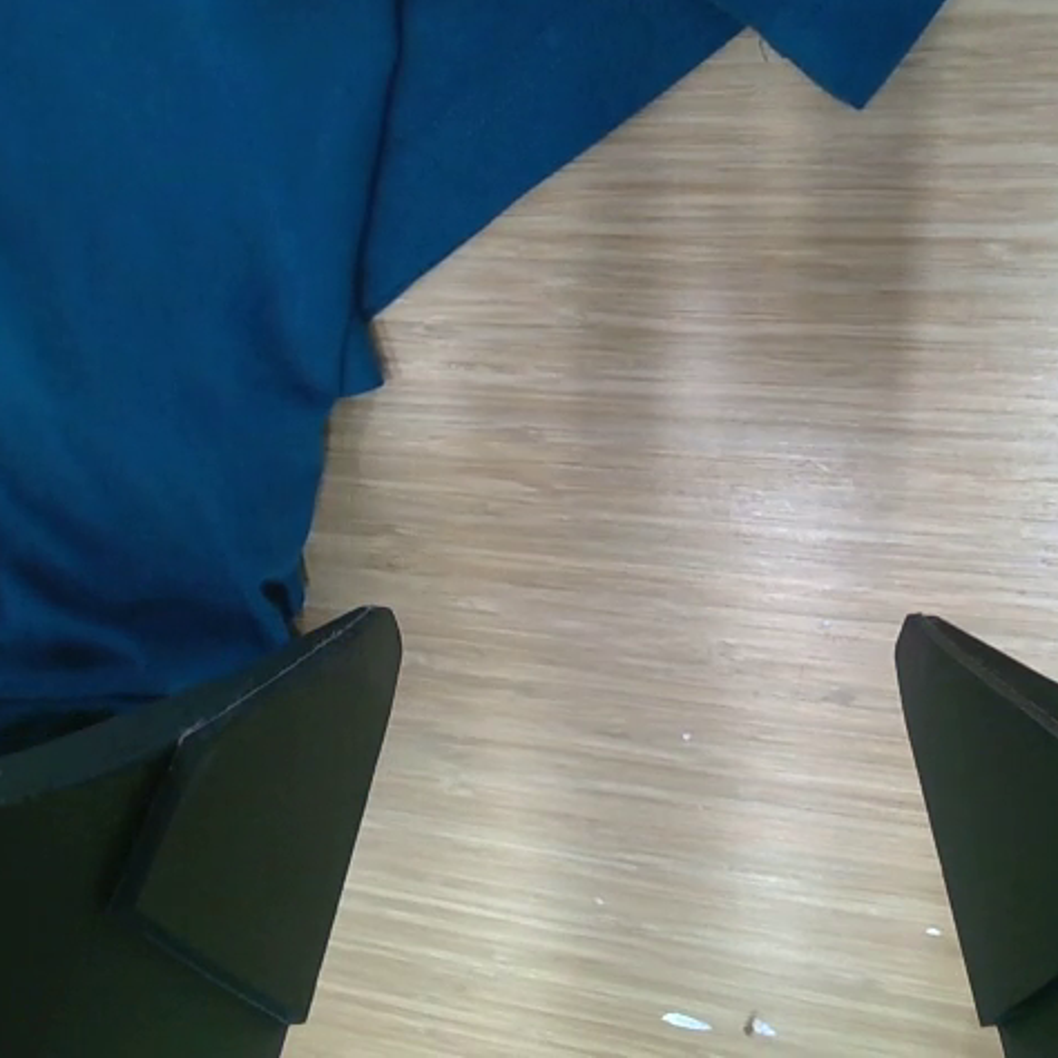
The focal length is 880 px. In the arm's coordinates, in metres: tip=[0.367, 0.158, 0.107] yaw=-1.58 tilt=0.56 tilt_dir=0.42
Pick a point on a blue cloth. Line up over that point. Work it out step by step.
Blue cloth: at (195, 177)
Where the gripper would land: (733, 469)
Offset right in the image ~ -0.144 m
Offset up in the image ~ 0.072 m
Image right, in the arm's axes = (cos(yaw), sin(yaw)) = (cos(-1.58), sin(-1.58)) = (-0.009, -1.000)
Image up, in the arm's axes = (-sin(yaw), cos(yaw)) = (1.000, -0.009)
Move = offset right * image right + offset up * image up = -0.144 * (-0.009, -1.000) + 0.072 * (1.000, -0.009) = (0.073, 0.143) m
Target = tip + move = (0.367, 0.158) + (0.073, 0.143) = (0.440, 0.301) m
Distance to move = sqrt(0.073**2 + 0.143**2) = 0.161 m
Already lined up (within 0.02 m)? 0.161 >= 0.02, so no
